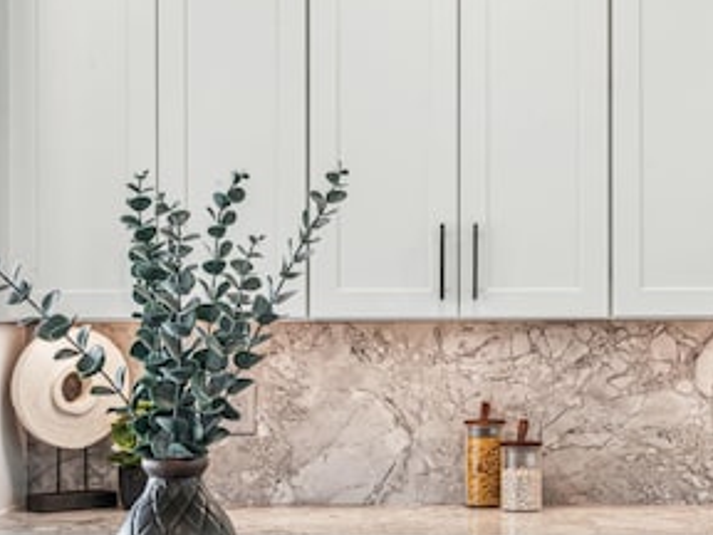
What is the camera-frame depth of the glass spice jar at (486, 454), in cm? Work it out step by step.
Edges: (485, 400), (481, 508)
True size parallel to the image plane ≈ 27.1 cm
Size in pixels = √((485 − 481)² + (508 − 400)²) = 108 px
Focal length ≈ 1230 px
Depth = focal length × true size / size in pixels = 1230 × 27.1 / 108 = 308.6 cm
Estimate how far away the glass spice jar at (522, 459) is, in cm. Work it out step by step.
Edges: (522, 417), (521, 512)
True size parallel to the image plane ≈ 23.2 cm
Size in pixels = √((522 − 521)² + (512 − 417)²) = 95 px
Depth = focal length × true size / size in pixels = 1230 × 23.2 / 95 = 300.4 cm
